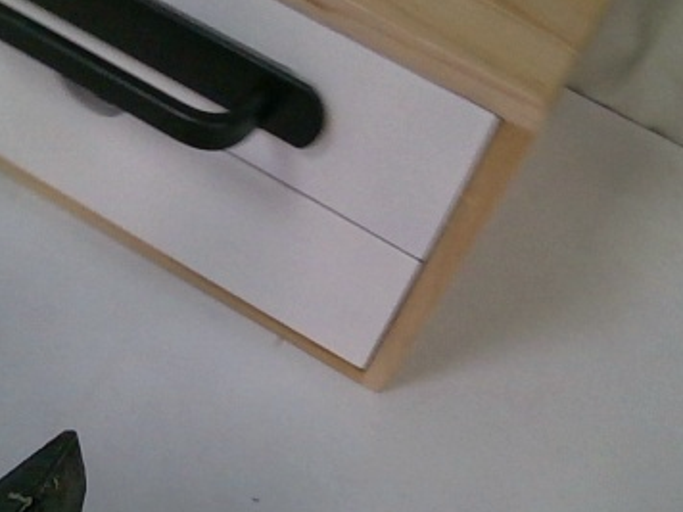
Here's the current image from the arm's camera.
What's the distance to the drawer near (380, 148) from the camera position?

About 26.5 centimetres.

